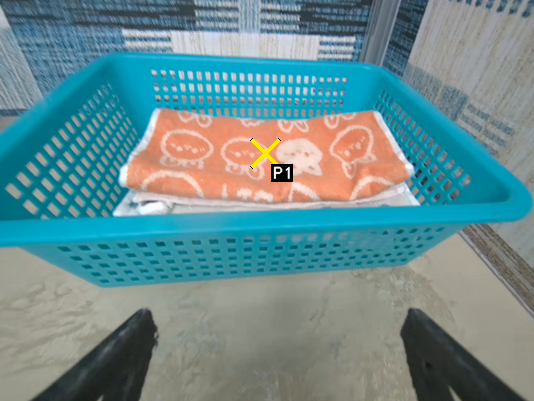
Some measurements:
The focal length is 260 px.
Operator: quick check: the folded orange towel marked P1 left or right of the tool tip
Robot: Left
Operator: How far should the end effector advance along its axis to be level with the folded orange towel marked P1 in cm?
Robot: Roughly 19.9 cm
